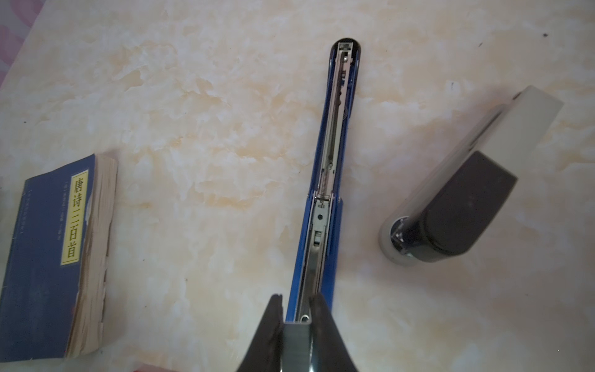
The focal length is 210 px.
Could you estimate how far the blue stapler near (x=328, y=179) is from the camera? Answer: 16.9 cm
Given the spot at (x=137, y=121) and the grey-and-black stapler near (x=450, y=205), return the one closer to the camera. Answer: The grey-and-black stapler near (x=450, y=205)
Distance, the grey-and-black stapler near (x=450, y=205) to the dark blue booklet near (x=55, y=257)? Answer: 35.7 cm
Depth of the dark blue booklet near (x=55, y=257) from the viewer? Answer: 21.8 cm
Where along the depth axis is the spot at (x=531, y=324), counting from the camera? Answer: 14.3 cm
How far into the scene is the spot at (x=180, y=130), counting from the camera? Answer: 24.2 cm
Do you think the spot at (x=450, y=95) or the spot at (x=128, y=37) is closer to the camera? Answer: The spot at (x=450, y=95)
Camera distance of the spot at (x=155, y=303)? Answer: 19.9 cm
